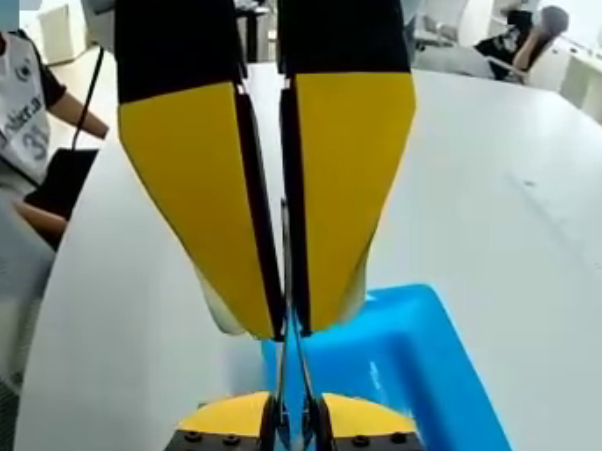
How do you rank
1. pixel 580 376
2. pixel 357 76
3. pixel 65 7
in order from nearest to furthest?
pixel 357 76
pixel 580 376
pixel 65 7

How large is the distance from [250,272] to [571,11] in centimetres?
468.6

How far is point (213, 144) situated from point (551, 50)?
3.45 m

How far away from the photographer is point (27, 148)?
26.02 inches

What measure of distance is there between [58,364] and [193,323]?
116 mm

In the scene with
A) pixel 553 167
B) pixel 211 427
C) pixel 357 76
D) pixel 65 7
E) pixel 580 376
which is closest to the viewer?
pixel 357 76

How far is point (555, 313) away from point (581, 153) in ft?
1.61

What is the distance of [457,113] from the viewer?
0.64 m

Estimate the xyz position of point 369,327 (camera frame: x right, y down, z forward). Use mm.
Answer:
(49, 73, 257)

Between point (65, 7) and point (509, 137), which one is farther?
point (65, 7)

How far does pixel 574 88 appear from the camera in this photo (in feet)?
7.43

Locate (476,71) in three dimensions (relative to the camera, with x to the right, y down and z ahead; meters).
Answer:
(1.026, -0.906, 1.872)

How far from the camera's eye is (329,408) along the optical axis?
0.09m

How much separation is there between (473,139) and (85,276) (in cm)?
57.4

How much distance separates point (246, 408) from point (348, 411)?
0.091ft

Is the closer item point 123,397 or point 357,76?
point 357,76

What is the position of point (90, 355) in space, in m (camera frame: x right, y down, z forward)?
(-0.160, 0.098, 0.238)

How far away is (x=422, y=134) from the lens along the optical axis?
54.4 centimetres

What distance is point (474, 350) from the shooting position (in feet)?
0.87

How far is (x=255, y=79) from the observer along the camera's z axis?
67.8cm

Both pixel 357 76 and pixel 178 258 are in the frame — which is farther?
pixel 178 258

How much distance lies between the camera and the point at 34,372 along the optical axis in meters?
0.22

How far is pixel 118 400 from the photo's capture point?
215mm
